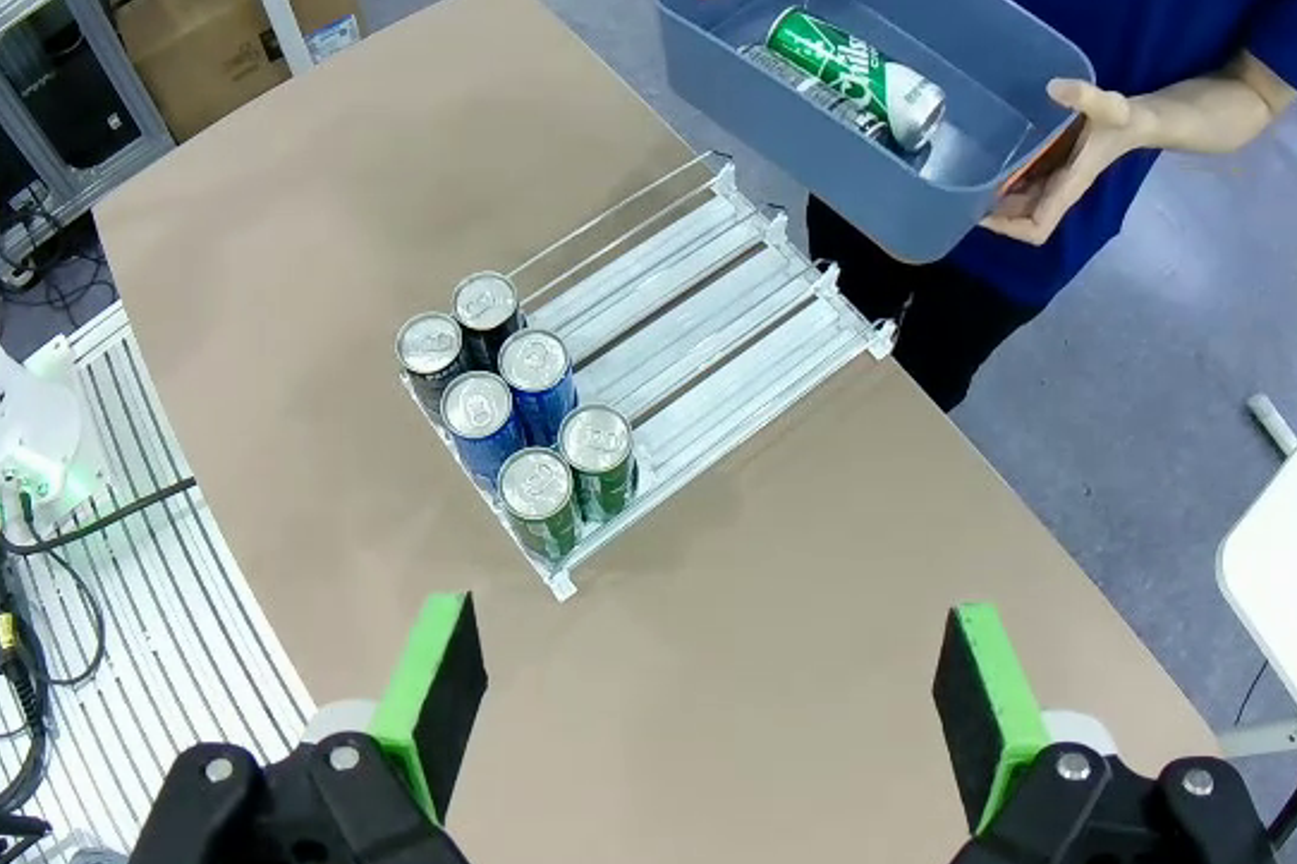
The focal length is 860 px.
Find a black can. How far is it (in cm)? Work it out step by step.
Location: (486, 305)
Opposite edges: (464, 329), (518, 310)
Size in the image = sqrt((518 - 464)^2 + (329 - 310)^2) = 57 px
True size: about 4.4 cm
Distance from the camera = focal length * true size / size in the image = 860 * 4.4 / 57 = 66.4 cm
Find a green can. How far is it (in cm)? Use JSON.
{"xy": [891, 89], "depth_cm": 55.7}
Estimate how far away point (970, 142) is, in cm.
61.3
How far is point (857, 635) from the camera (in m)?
0.683
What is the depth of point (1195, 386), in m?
1.846
